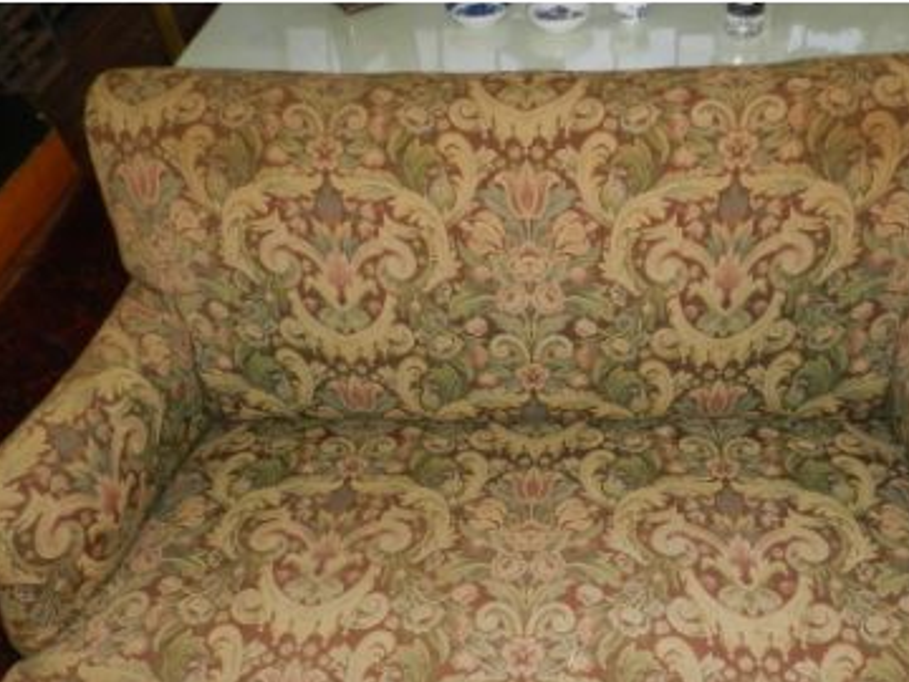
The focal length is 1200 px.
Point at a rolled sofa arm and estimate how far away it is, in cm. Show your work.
Location: (84, 471)
Endpoints: (6, 630), (172, 309)
Span in pixels = √((172 − 6)² + (630 − 309)²) = 361 px
True span ≈ 46.7 cm
Distance from the camera = focal length × true span / span in pixels = 1200 × 46.7 / 361 = 155.2 cm
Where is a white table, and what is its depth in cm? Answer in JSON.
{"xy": [536, 44], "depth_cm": 219.9}
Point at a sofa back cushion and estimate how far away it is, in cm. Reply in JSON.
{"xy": [551, 231], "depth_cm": 160.6}
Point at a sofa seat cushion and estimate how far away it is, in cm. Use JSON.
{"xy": [554, 615], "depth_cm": 152.9}
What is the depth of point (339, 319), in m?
1.671
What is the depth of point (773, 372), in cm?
168.7
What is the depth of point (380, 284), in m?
1.641
